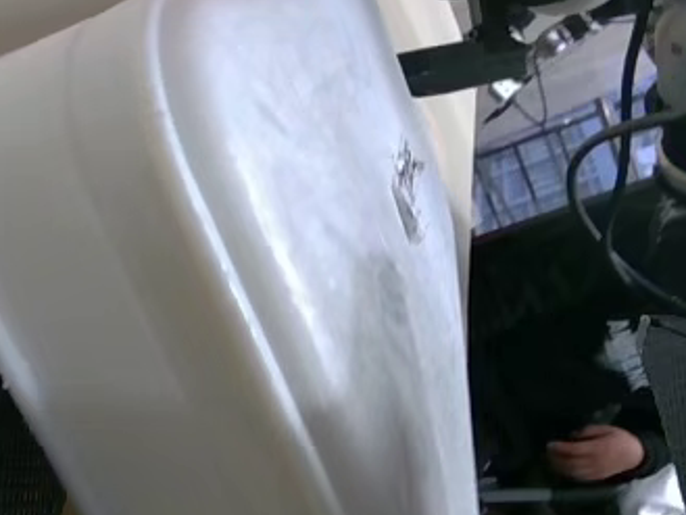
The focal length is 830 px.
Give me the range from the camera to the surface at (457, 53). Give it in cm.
Maybe 26.8 cm.
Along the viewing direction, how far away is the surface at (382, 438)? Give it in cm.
Roughly 7.9 cm.
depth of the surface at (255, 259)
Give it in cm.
Roughly 6.5 cm.
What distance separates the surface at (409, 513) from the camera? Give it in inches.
It's roughly 3.2 in from the lens.
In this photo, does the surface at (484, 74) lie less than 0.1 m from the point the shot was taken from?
no
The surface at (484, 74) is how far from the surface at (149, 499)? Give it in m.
About 0.229 m.
